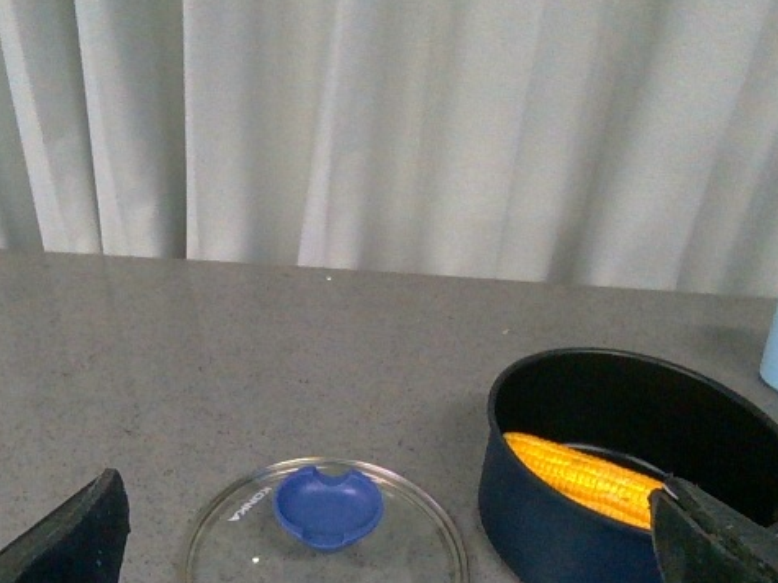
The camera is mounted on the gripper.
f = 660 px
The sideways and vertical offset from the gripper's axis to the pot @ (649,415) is 21.7 cm right and 18.8 cm down.
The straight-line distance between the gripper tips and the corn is 30.4 cm.
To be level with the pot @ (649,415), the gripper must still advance 29.3 cm.
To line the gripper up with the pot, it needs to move 21.7 cm right.
